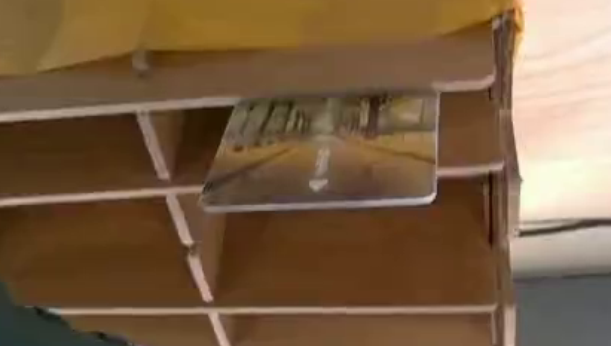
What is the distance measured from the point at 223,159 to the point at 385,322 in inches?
4.03

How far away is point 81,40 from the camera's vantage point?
0.653ft

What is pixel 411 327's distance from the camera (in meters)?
0.23

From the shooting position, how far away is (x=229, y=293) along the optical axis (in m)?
0.23

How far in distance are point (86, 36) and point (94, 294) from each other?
9.4 cm

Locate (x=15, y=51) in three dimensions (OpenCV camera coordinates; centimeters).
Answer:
(-8.4, -3.5, 20.5)

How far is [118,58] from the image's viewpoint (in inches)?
7.69

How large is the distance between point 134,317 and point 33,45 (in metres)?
0.10

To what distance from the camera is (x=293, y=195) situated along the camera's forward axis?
5.80 inches

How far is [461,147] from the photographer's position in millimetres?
175

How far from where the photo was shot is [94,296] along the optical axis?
0.24 m

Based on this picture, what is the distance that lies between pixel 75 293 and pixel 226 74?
112 millimetres

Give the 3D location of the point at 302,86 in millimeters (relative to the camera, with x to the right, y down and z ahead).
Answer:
(0, -22, 175)

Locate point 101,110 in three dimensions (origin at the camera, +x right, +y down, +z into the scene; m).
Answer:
(-0.055, -0.017, 0.187)

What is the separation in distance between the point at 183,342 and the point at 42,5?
0.406ft

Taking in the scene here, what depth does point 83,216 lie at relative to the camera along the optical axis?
0.26 m

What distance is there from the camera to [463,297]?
20.4 centimetres
